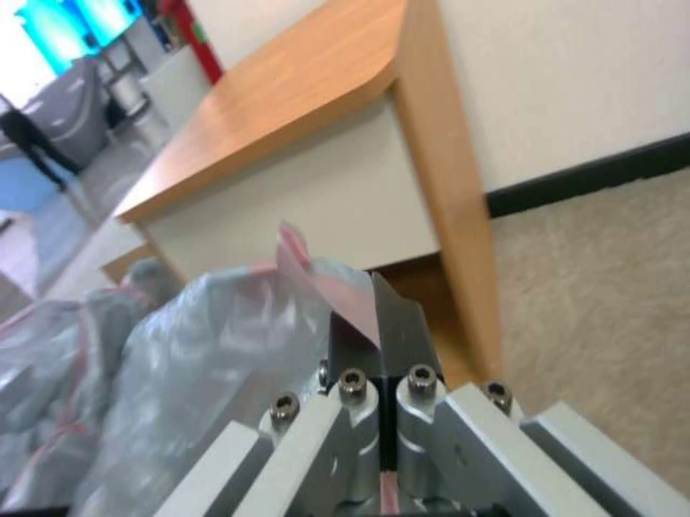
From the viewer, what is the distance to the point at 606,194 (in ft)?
2.173

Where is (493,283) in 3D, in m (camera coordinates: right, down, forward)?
(0.255, 0.033, 0.617)

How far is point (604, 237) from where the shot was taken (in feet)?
2.037

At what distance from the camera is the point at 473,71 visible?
606mm

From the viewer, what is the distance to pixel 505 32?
0.564 meters

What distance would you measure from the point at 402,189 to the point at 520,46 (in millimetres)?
385

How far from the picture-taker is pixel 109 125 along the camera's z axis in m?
4.877

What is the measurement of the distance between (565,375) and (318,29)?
1.734ft

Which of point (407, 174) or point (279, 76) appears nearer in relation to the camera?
point (407, 174)

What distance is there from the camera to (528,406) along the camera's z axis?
527 millimetres

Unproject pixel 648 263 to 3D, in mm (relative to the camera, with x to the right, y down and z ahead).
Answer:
(483, 5, 563)

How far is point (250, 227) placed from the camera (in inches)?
16.43

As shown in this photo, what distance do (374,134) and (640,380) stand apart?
0.464 m

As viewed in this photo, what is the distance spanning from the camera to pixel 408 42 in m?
0.321

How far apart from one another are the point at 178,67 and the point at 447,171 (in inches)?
35.23

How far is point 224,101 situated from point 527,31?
0.476 metres

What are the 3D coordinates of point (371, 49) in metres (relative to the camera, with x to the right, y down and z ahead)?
(0.021, -0.138, 0.310)

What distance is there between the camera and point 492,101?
0.628m

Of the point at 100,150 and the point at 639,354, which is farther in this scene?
the point at 100,150

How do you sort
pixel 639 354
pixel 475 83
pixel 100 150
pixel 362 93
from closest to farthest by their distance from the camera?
pixel 362 93 < pixel 639 354 < pixel 475 83 < pixel 100 150

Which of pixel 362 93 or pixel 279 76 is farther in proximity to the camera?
pixel 279 76

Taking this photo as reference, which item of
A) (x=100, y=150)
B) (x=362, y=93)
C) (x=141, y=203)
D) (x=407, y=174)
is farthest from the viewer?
(x=100, y=150)

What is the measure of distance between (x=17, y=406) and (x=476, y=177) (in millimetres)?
1104
